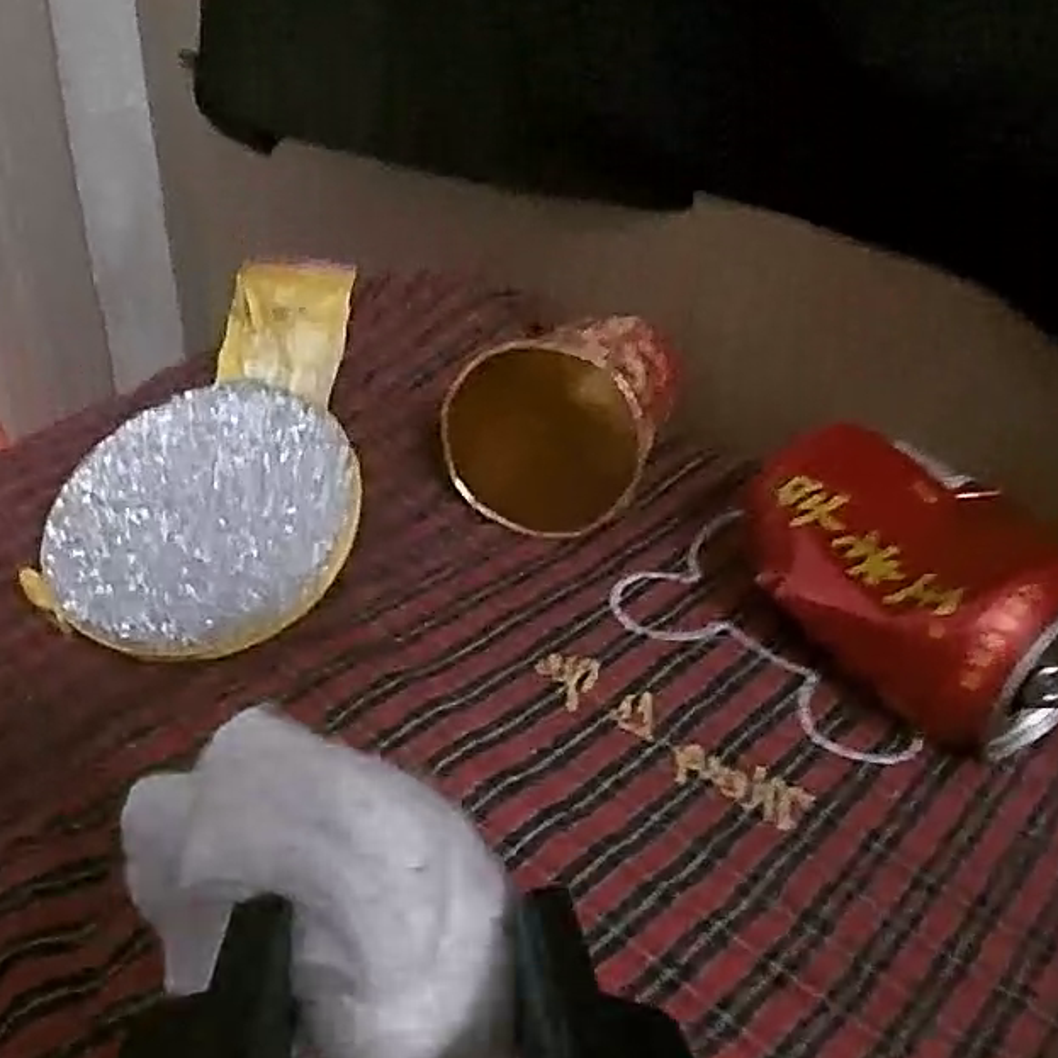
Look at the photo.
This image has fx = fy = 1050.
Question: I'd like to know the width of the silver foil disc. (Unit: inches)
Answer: 4.1

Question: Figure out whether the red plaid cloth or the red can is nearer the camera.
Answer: red plaid cloth

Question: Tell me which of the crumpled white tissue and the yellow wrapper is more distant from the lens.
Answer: yellow wrapper

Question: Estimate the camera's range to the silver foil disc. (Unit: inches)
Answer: 12.5

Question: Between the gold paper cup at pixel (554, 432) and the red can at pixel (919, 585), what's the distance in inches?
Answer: 5.1

